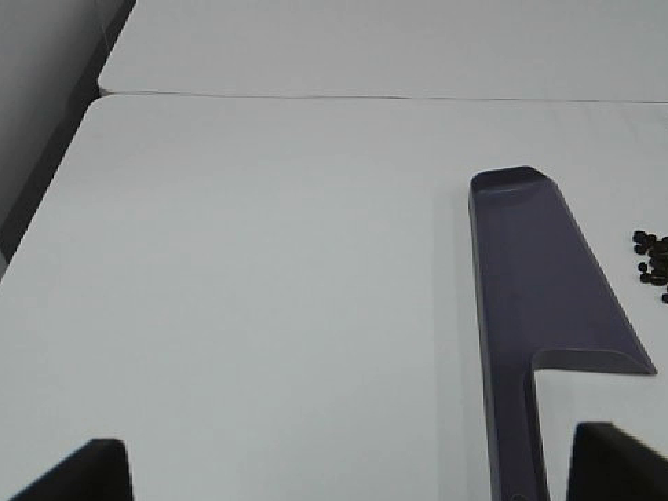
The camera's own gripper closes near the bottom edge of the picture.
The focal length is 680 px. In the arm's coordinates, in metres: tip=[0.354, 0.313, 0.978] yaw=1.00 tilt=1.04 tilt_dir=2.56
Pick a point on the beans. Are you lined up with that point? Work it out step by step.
Beans: at (665, 260)
Where the gripper would land if it went straight down: below the image
Gap right in the image ~ 0.240 m
Gap up in the image ~ 0.276 m
Image right, in the arm's axes = (cos(yaw), sin(yaw)) = (cos(1.00), sin(1.00)) = (0.540, 0.841)
Image up, in the arm's axes = (-sin(yaw), cos(yaw)) = (-0.841, 0.540)
Move = gap right * image right + gap up * image up = 0.240 * (0.540, 0.841) + 0.276 * (-0.841, 0.540) = (-0.103, 0.351) m
New position = tip + move = (0.354, 0.313) + (-0.103, 0.351) = (0.251, 0.664) m
Distance to move = sqrt((-0.103)**2 + 0.351**2) = 0.366 m
Lined up (within 0.02 m)? 0.366 >= 0.02, so no
